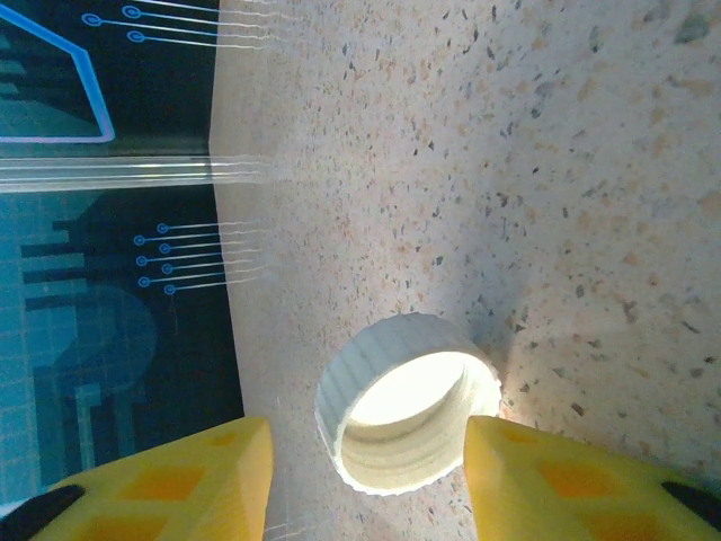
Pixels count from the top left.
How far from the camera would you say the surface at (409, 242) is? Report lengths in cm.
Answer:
~13.7 cm
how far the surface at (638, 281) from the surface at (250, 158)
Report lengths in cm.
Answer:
~35.8 cm
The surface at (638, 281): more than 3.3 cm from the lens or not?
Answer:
Yes
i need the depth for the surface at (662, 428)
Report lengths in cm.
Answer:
~6.8 cm
